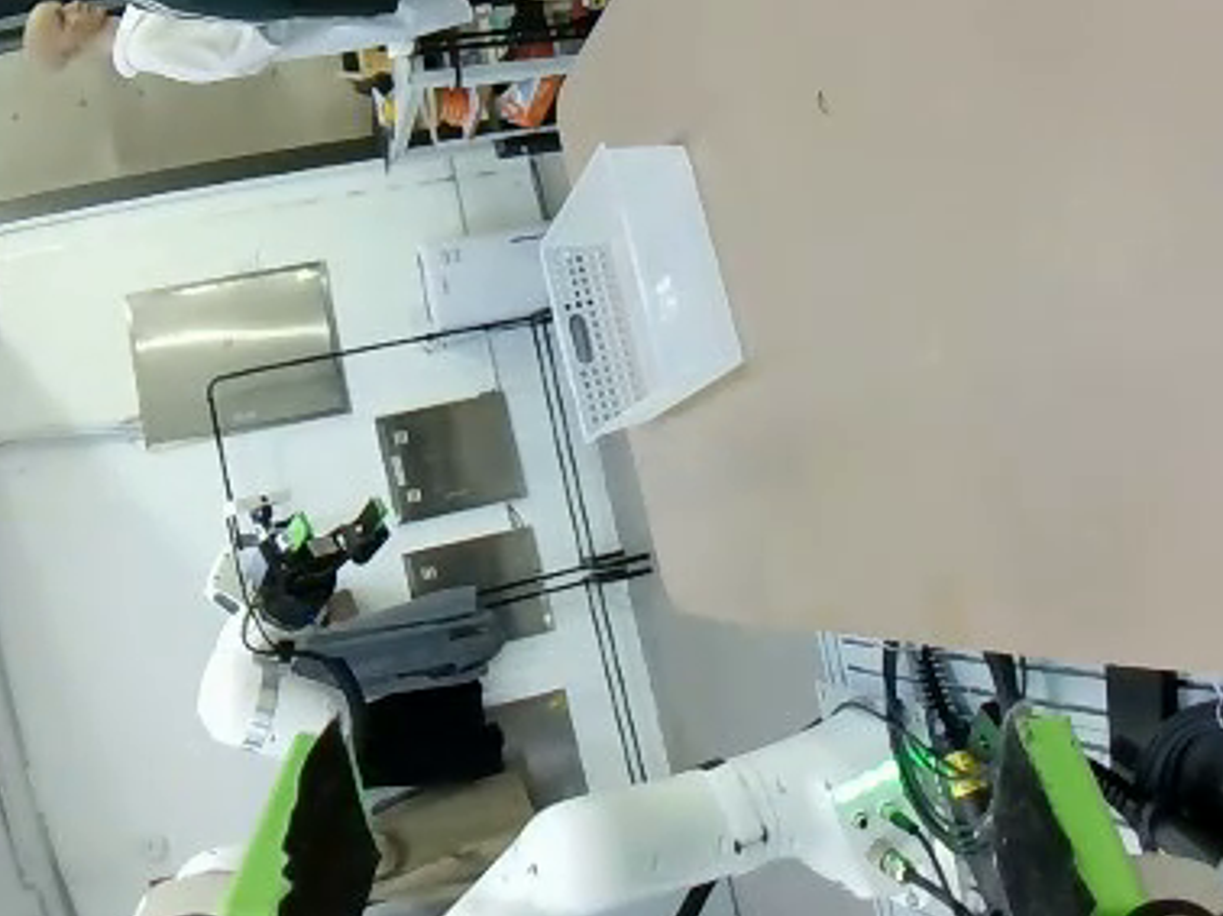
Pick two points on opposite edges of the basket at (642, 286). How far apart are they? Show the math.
True size ≈ 24.3 cm
Edge pixels: (599, 154), (667, 410)
Size in pixels = √((667 − 599)² + (410 − 154)²) = 265 px
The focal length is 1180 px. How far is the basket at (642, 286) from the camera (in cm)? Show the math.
Distance from the camera = focal length × true size / size in pixels = 1180 × 24.3 / 265 = 108.2 cm
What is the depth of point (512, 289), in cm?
427.9
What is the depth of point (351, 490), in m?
4.17
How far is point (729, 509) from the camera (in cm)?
103.0
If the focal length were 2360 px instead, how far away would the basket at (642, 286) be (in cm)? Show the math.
Distance from the camera = focal length × true size / size in pixels = 2360 × 24.3 / 265 = 216.4 cm
